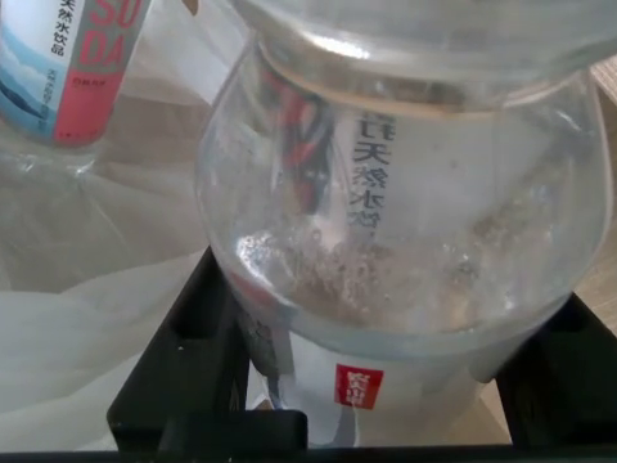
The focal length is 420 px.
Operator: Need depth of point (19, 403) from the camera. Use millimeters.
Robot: 178 millimeters
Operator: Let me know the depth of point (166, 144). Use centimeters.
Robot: 31.0 centimeters
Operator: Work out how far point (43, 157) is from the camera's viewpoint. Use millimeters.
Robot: 240 millimeters
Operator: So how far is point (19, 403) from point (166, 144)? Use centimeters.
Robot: 18.9 centimeters
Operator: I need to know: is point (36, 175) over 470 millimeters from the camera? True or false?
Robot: false
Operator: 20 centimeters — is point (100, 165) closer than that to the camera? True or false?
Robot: false
